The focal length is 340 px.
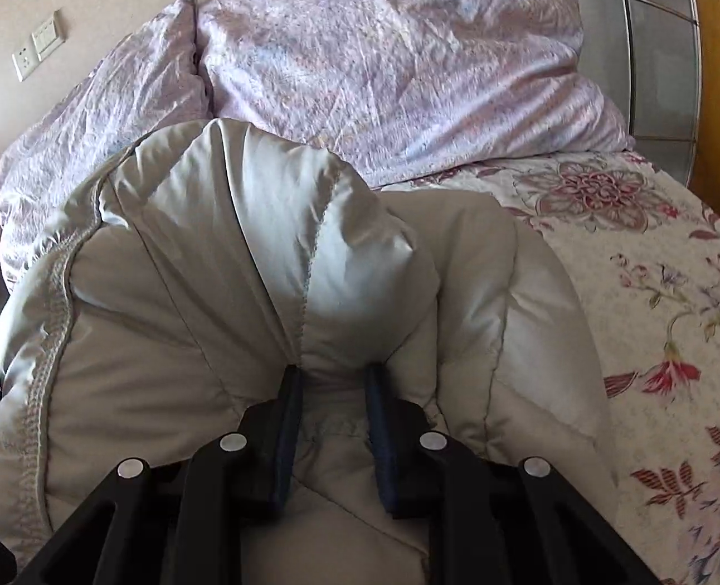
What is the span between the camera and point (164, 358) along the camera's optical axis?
94 millimetres

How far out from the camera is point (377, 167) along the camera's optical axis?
0.378 metres

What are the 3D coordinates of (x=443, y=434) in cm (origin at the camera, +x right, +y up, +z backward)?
(2.1, -3.5, -7.8)

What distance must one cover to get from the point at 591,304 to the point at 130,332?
0.826 feet

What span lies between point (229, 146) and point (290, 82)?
30.5 centimetres

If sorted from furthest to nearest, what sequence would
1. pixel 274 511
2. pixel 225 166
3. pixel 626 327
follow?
pixel 626 327 → pixel 225 166 → pixel 274 511

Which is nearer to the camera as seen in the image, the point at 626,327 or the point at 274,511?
the point at 274,511

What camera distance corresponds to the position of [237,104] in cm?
38.1

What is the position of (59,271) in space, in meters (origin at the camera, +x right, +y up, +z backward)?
(-0.105, 0.008, -0.087)

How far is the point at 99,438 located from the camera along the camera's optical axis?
71 mm

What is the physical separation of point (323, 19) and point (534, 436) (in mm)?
445

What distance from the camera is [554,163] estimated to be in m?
0.346

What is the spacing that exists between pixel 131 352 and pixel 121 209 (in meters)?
0.058

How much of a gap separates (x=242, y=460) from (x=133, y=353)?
0.051 metres

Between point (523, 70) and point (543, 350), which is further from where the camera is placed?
point (523, 70)

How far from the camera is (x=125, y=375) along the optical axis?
0.272ft

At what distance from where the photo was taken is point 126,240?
100 millimetres

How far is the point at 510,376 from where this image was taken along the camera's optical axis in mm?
97

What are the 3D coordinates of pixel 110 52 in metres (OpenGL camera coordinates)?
(-0.408, 0.409, -0.354)

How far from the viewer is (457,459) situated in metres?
0.069

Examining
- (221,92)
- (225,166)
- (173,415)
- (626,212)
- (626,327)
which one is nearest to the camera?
(173,415)

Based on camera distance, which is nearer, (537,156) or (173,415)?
(173,415)

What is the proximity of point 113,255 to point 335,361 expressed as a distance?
86 mm
